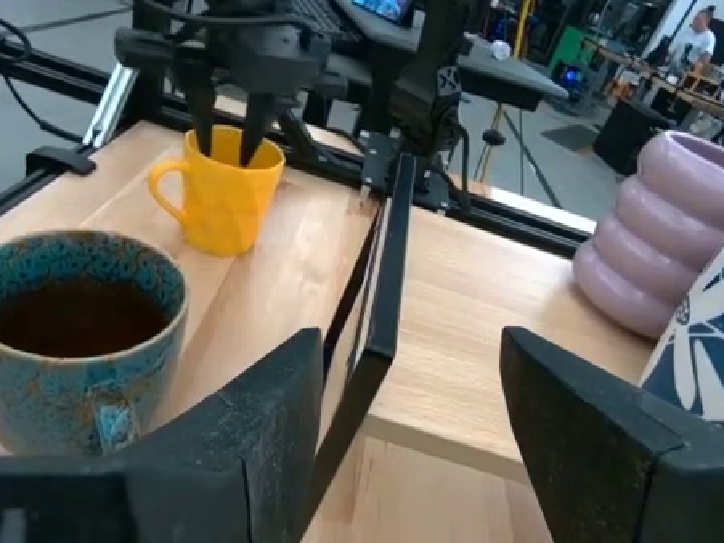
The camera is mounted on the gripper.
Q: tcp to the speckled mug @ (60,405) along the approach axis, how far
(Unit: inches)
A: approximately 3.6 in
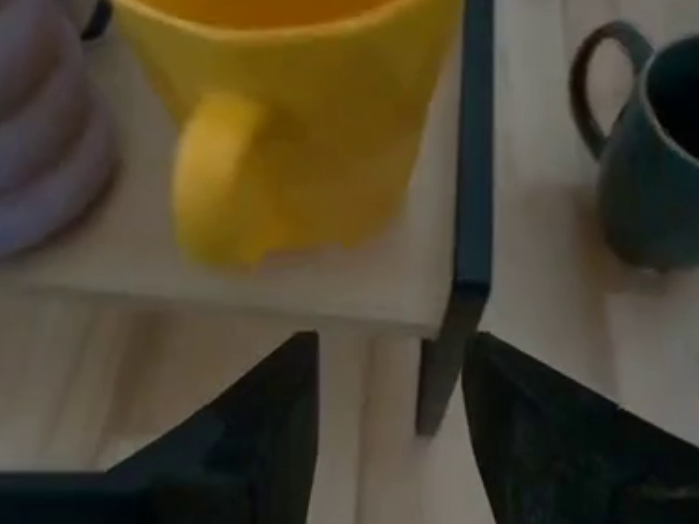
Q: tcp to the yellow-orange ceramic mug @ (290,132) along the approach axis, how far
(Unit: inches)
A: approximately 1.8 in
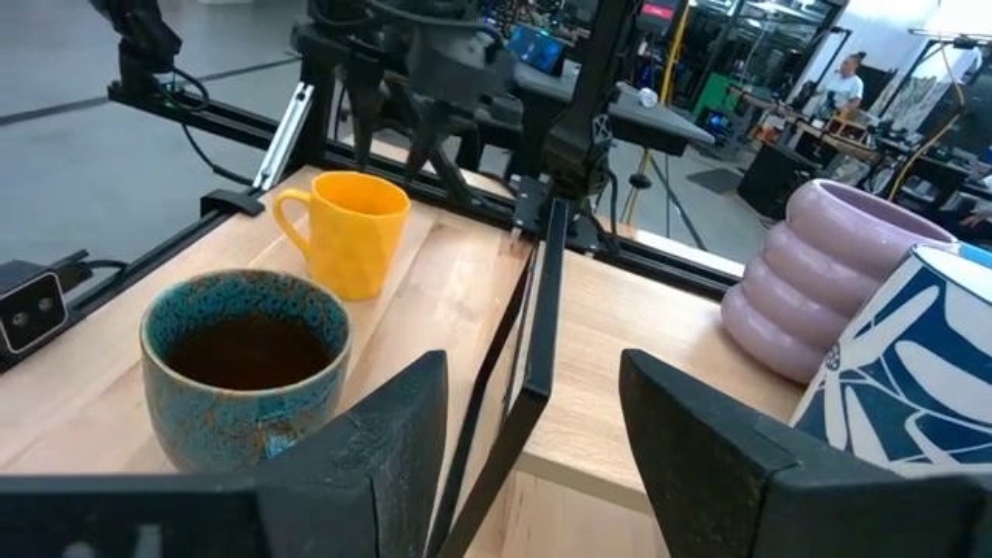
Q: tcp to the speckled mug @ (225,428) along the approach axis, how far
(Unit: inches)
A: approximately 3.8 in
